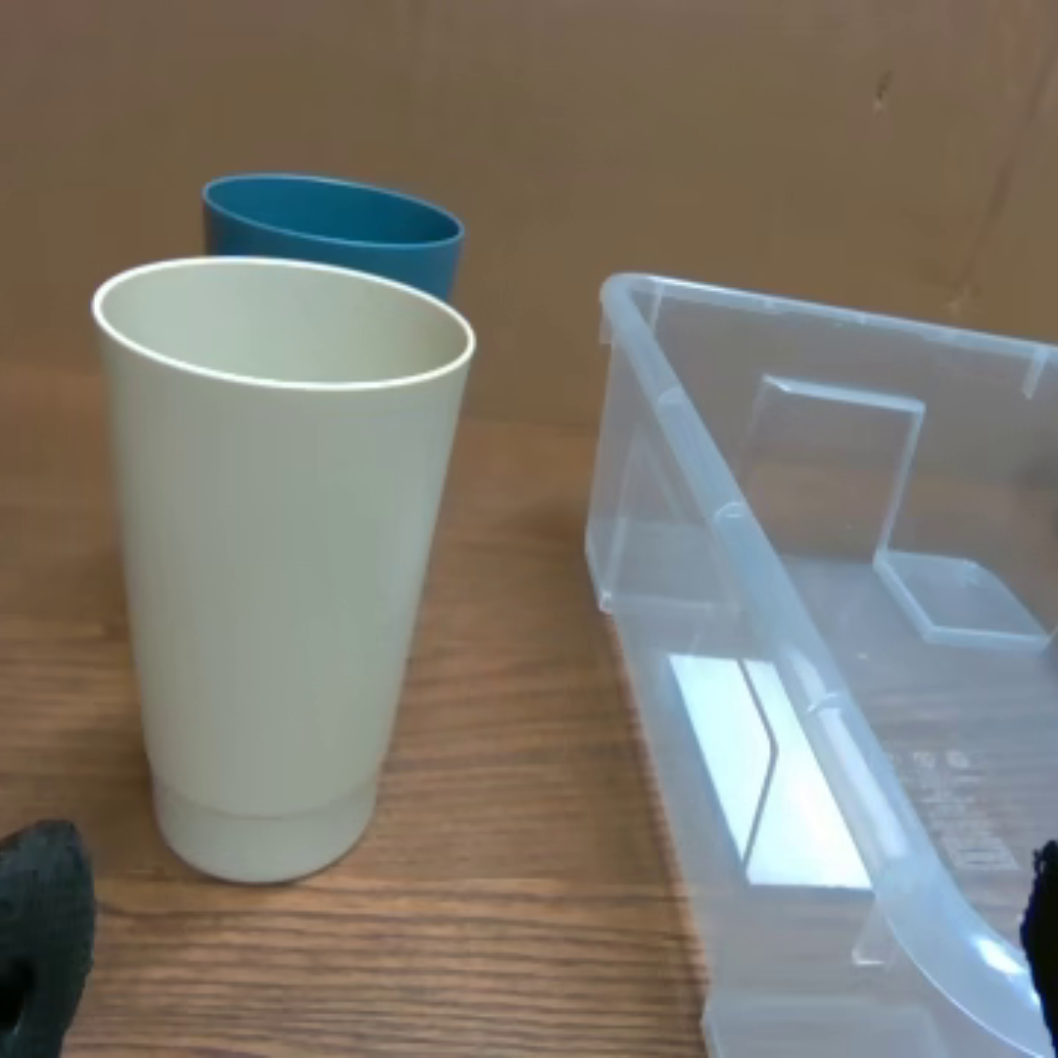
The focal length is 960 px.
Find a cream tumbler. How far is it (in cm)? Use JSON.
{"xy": [292, 480], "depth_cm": 20.9}
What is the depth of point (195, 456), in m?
0.205
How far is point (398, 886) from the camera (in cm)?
29.5
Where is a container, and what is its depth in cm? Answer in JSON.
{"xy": [921, 677], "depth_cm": 44.6}
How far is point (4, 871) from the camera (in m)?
0.081
